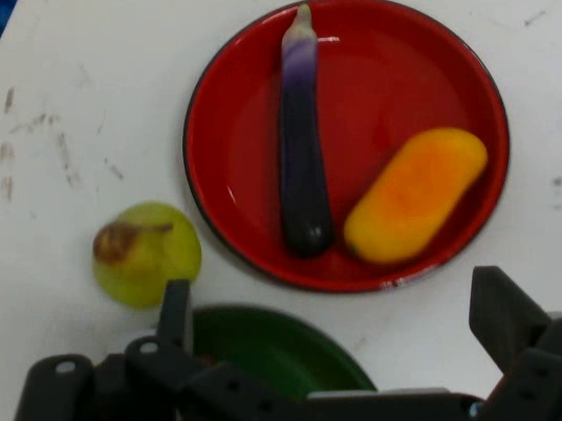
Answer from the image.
Query: What's the z-distance of the red plate at 395,31 from the camera? Roughly is fine.
Result: 52cm
Query: Can you estimate how wide the mango at 414,195 actually is? Roughly is fine.
Result: 6cm
Query: What is the Euclidean distance between the red plate at 395,31 and the mango at 414,195? Roughly is fine.
Result: 16cm
Query: Report the point-to-point distance between the eggplant at 302,148 and the green plate at 279,352. Roughly is fine.
Result: 15cm
